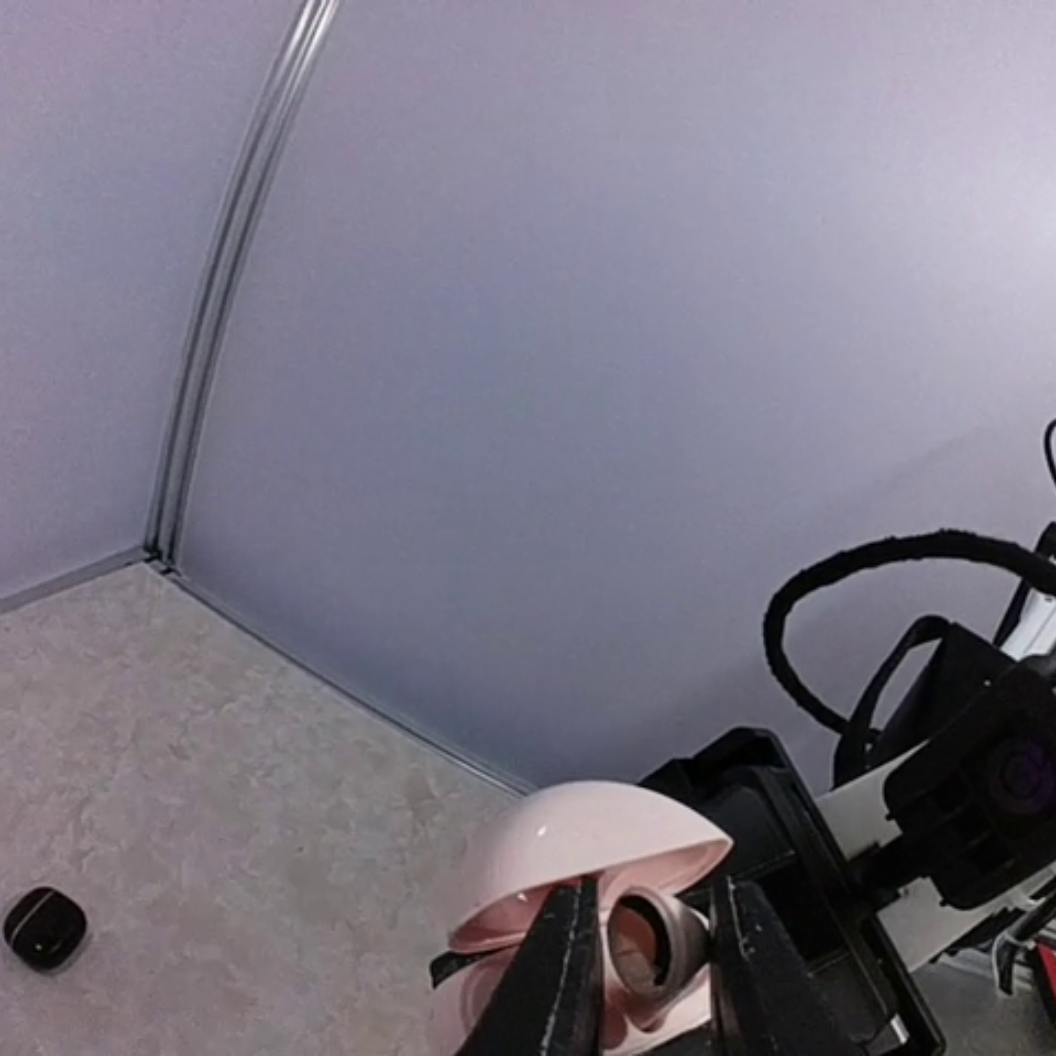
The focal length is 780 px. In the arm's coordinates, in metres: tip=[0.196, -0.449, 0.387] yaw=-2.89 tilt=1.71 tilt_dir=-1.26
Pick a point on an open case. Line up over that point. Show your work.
Open case: at (597, 832)
Going straight down, the gripper lands at: (611, 978)
Offset right in the image ≈ -0.010 m
Offset up in the image ≈ 0.008 m
Image right, in the arm's axes = (cos(yaw), sin(yaw)) = (cos(-2.89), sin(-2.89)) = (-0.969, -0.249)
Image up, in the arm's axes = (-sin(yaw), cos(yaw)) = (0.249, -0.969)
Move = offset right × image right + offset up × image up = -0.010 × (-0.969, -0.249) + 0.008 × (0.249, -0.969) = (0.012, -0.005) m
Goal = tip + move = (0.196, -0.449) + (0.012, -0.005) = (0.208, -0.454) m
Distance to move = √(0.012² + (-0.005)²) = 0.013 m
Lined up to begin with (within 0.02 m)? 0.013 < 0.02, so yes
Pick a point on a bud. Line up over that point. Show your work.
Bud: at (645, 942)
Going straight down, the gripper lands at: (611, 978)
Offset right in the image ≈ 0.004 m
Offset up in the image ≈ 0.007 m
Image right, in the arm's axes = (cos(yaw), sin(yaw)) = (cos(-2.89), sin(-2.89)) = (-0.969, -0.249)
Image up, in the arm's axes = (-sin(yaw), cos(yaw)) = (0.249, -0.969)
Move = offset right × image right + offset up × image up = 0.004 × (-0.969, -0.249) + 0.007 × (0.249, -0.969) = (-0.002, -0.008) m
Goal = tip + move = (0.196, -0.449) + (-0.002, -0.008) = (0.194, -0.457) m
Distance to move = √((-0.002)² + (-0.008)²) = 0.008 m
Lined up to begin with (within 0.02 m)? 0.008 < 0.02, so yes
